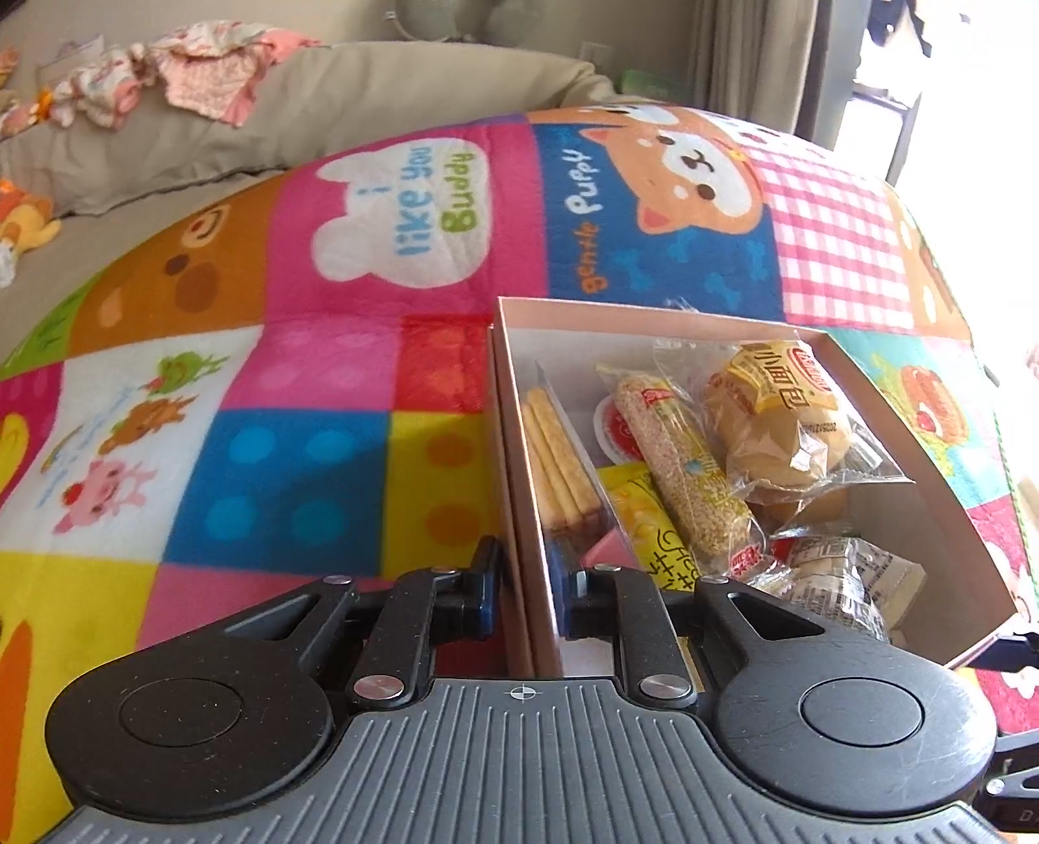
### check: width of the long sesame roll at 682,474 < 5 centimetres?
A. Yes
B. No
A

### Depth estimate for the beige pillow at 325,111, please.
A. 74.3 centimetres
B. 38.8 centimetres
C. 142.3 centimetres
A

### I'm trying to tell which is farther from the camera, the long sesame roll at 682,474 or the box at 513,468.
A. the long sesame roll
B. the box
A

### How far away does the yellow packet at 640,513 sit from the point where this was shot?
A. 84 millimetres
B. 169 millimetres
B

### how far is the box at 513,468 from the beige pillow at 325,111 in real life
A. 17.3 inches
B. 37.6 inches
B

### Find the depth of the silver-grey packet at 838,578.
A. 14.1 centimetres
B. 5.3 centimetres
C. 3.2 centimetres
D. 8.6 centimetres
A

